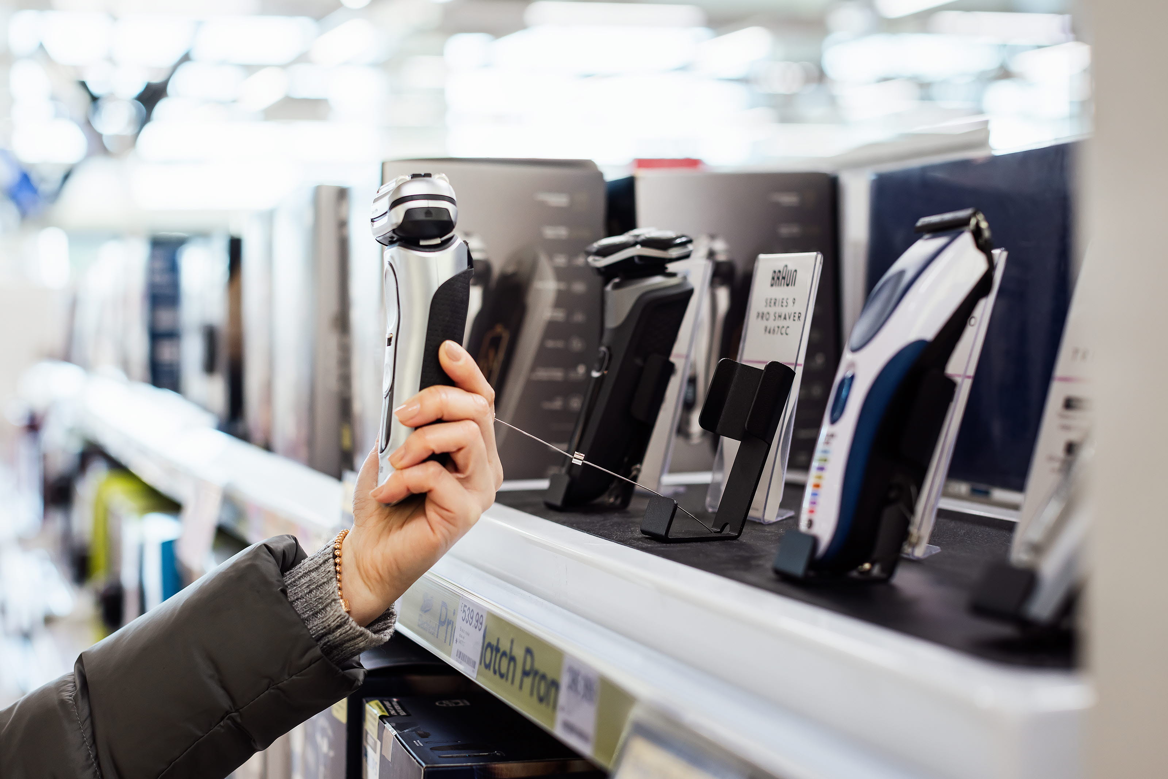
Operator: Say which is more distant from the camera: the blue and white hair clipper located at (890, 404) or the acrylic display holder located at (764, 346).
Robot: the acrylic display holder
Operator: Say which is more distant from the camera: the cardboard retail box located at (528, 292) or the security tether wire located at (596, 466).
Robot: the cardboard retail box
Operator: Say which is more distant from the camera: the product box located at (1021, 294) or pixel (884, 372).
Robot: the product box located at (1021, 294)
